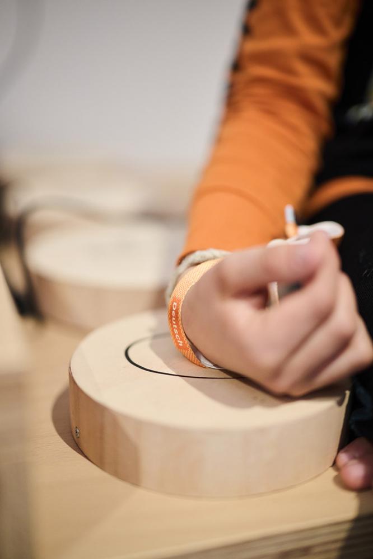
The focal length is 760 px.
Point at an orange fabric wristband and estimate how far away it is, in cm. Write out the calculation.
Pixel: (178, 305)
Edge pixels: (179, 350), (194, 266)
Apparent span = sqrt((194 - 179)^2 + (350 - 266)^2) = 85 px
Physical span: about 4.8 cm
Distance = focal length * physical span / apparent span = 760 * 4.8 / 85 = 42.9 cm
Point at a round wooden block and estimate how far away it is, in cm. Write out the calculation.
Pixel: (191, 418)
Edge pixels: (70, 382), (332, 458)
Apparent span = sqrt((332 - 70)^2 + (458 - 382)^2) = 273 px
Physical span: about 14.2 cm
Distance = focal length * physical span / apparent span = 760 * 14.2 / 273 = 39.5 cm
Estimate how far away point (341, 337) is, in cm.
36.0
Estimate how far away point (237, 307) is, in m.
0.374
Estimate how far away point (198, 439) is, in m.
0.378
